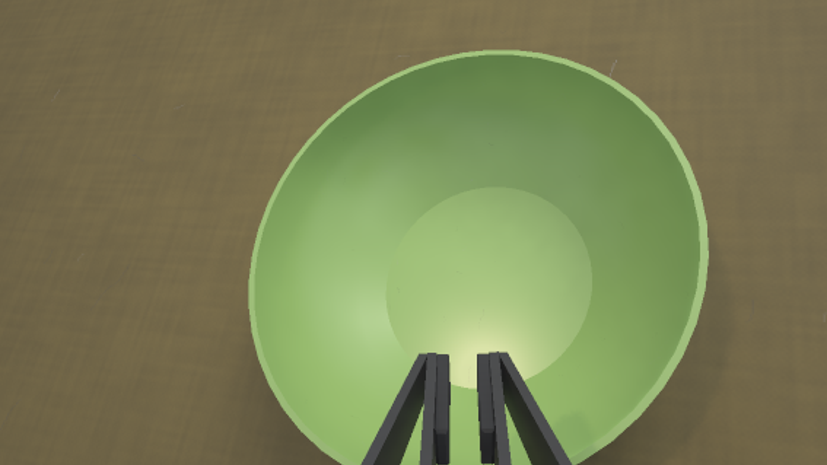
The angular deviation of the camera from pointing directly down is 31 degrees.
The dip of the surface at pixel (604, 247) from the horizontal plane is 35 degrees.
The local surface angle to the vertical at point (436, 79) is 13 degrees.
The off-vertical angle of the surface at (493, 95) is 30 degrees.
